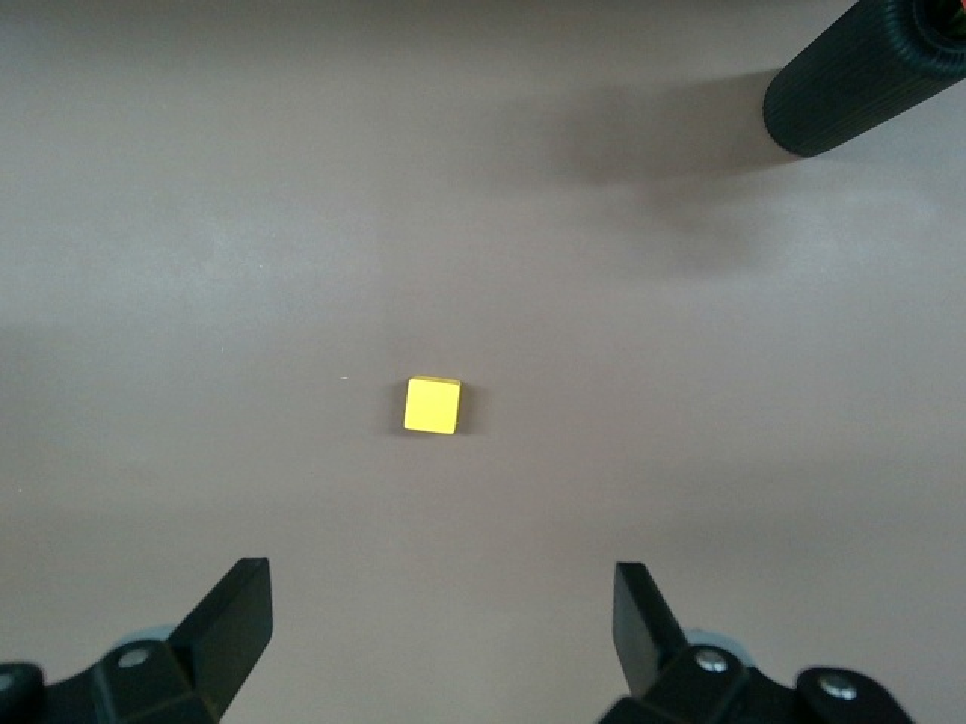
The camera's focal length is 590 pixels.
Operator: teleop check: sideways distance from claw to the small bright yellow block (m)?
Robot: 0.039 m left
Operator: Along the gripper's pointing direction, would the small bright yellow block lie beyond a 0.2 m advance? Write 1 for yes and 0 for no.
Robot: 1
